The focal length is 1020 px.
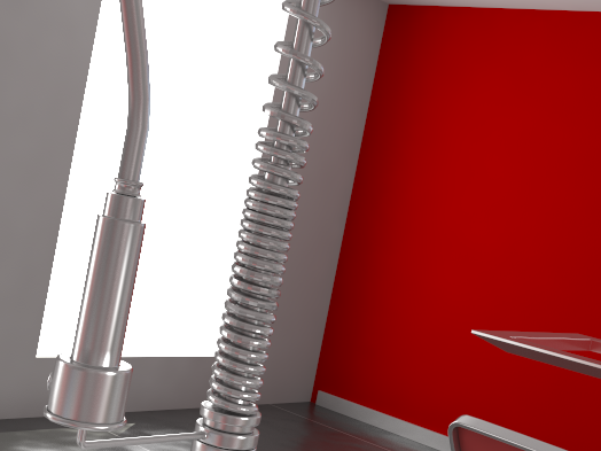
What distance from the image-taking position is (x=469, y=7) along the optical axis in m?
6.10

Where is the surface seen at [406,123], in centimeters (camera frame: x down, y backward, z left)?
(-63, -631, -66)

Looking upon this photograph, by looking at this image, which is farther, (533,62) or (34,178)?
(533,62)

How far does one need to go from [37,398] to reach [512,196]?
2.82 m

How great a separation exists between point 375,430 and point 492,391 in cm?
78

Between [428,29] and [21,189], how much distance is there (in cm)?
283

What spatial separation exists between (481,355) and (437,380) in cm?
33

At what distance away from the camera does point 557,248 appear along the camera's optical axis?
5596 mm

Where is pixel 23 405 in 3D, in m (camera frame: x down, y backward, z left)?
(0.87, -4.88, 1.33)

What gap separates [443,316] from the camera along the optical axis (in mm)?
6016

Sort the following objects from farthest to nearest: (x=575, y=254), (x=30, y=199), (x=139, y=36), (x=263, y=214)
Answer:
(x=575, y=254), (x=30, y=199), (x=263, y=214), (x=139, y=36)

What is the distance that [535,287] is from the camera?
5.66 m

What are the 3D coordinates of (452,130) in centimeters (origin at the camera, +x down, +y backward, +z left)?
(-57, -610, -91)

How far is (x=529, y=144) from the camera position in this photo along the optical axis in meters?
5.77

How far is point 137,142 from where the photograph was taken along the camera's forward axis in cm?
54

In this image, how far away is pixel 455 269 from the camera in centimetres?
599

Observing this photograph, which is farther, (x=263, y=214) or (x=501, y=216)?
(x=501, y=216)

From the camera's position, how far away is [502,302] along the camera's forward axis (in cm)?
578

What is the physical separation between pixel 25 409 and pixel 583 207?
10.1ft

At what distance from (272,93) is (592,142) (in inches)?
70.7

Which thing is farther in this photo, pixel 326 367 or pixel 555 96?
pixel 326 367

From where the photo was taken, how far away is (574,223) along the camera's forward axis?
555cm

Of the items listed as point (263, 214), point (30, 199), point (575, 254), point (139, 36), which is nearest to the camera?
point (139, 36)
